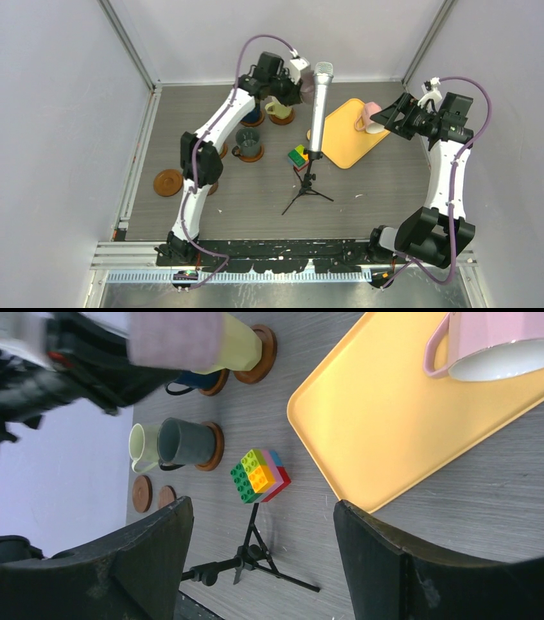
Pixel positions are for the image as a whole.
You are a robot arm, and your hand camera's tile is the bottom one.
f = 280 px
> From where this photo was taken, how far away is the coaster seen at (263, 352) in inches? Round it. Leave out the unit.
20
